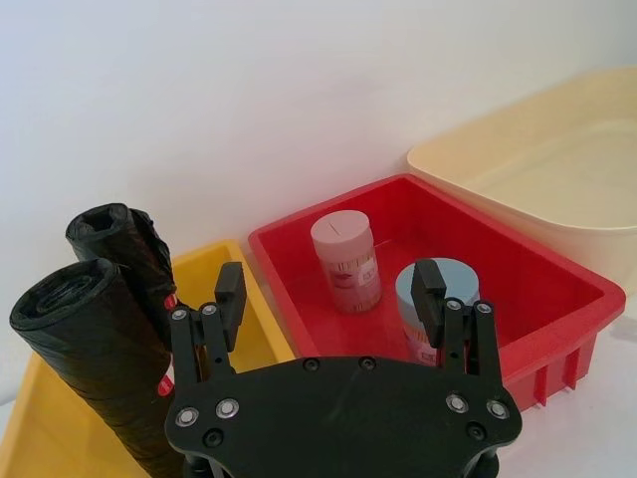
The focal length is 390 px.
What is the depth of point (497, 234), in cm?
29.5
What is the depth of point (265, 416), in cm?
10.4
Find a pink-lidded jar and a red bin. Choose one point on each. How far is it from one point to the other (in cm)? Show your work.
Pink-lidded jar: pixel (345, 261), depth ~ 32.1 cm
Red bin: pixel (557, 340), depth ~ 20.8 cm
Gap in the image plane ~ 11.2 cm
Depth gap = 32.1 - 20.8 = 11.3 cm
Total distance = sqrt(gap in the image plane**2 + depth gap**2) = sqrt(11.2**2 + 11.3**2) = 15.9 cm
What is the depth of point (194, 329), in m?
0.143
